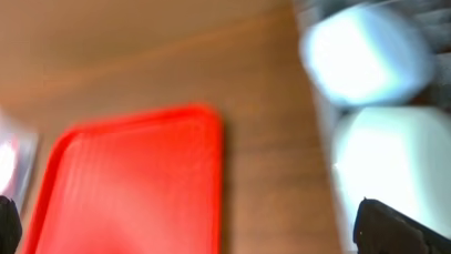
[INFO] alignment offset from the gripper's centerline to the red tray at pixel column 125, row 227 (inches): left 3.2, down 11.8
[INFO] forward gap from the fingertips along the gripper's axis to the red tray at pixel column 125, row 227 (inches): 11.0
